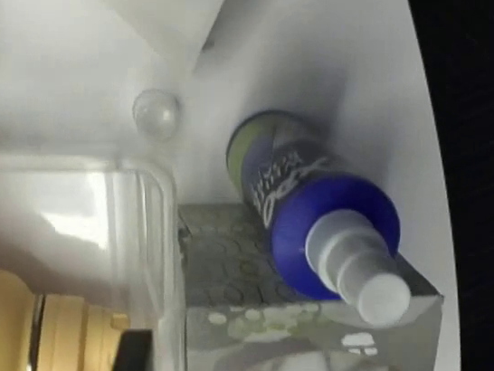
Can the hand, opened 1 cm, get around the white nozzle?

no

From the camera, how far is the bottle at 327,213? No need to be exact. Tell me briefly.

About 25 cm.

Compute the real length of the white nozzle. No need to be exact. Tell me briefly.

I make the white nozzle about 5 cm.

